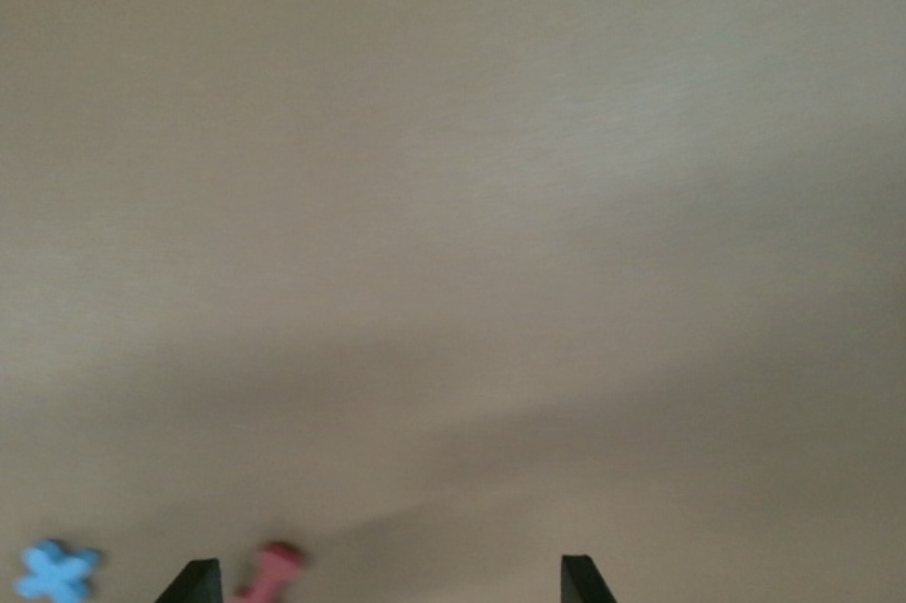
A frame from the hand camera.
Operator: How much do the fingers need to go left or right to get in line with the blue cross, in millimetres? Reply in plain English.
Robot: The left/right displacement of the blue cross relative to the tool tip is 140 mm to the left.
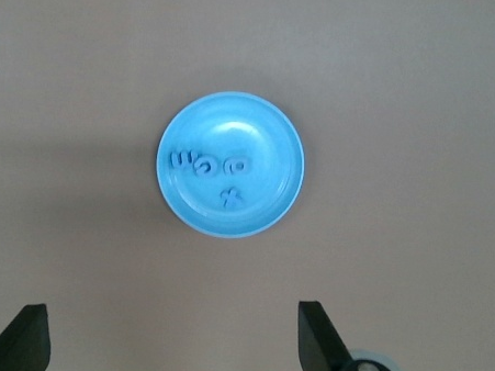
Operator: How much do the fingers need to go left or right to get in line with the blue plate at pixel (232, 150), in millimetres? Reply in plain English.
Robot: The left/right displacement of the blue plate relative to the tool tip is 58 mm to the right.
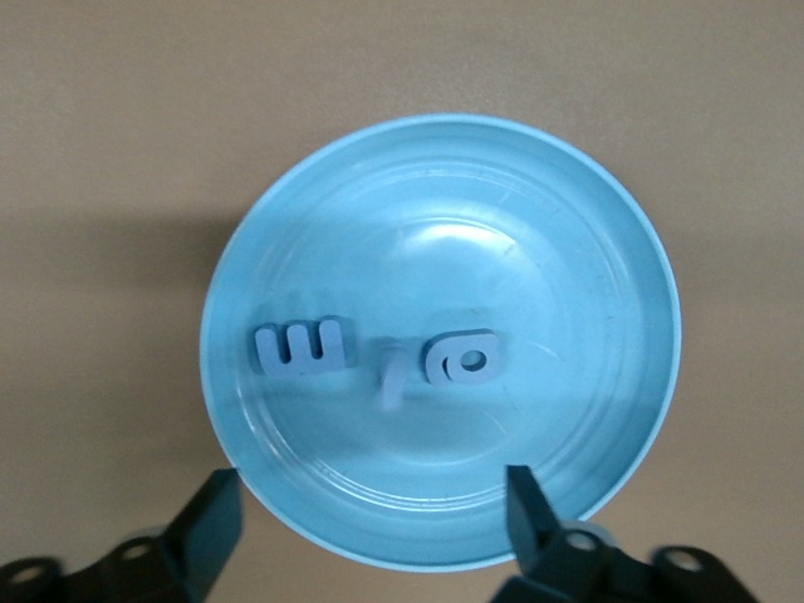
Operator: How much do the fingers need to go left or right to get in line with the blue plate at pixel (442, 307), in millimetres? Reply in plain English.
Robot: The left/right displacement of the blue plate relative to the tool tip is 28 mm to the right.
